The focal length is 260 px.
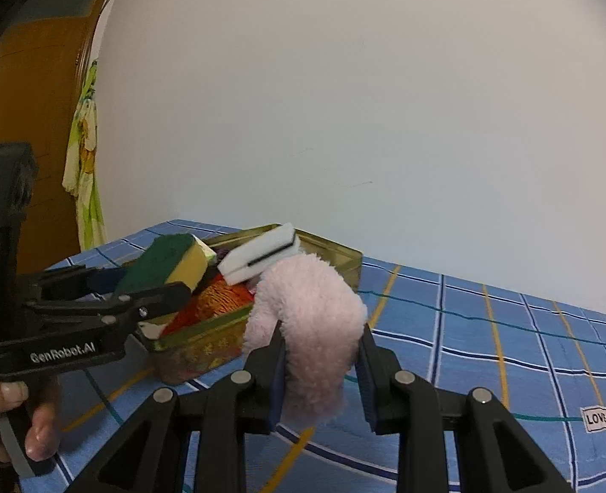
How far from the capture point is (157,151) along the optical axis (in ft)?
2.31

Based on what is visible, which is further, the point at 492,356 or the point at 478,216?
the point at 478,216

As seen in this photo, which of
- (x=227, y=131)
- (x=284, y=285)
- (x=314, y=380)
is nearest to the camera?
(x=314, y=380)

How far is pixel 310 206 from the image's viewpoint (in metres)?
0.50

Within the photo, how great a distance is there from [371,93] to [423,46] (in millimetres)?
129

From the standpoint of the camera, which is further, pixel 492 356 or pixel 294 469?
pixel 492 356

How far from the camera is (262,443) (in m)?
0.16

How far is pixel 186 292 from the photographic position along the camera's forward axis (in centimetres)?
19.9

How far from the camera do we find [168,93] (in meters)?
0.61

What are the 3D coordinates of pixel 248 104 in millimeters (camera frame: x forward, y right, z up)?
(498, -124, 306)

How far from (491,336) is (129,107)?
4.108ft

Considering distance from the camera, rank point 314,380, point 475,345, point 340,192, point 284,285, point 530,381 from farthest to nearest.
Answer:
point 340,192, point 475,345, point 530,381, point 284,285, point 314,380

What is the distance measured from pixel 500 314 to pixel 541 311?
11.2 centimetres

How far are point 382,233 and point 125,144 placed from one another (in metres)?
1.01

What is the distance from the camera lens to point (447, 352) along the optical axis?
0.26 m

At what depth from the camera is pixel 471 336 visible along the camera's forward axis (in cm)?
27.7

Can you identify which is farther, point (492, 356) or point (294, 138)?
point (294, 138)

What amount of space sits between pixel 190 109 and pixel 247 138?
0.24 meters

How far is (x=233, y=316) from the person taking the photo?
8.89 inches

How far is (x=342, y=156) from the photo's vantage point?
437 mm

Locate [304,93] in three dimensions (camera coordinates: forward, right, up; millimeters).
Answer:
(430, -2, 287)

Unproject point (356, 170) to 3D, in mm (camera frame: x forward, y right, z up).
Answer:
(433, 91, 133)

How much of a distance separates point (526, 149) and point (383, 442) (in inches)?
17.08
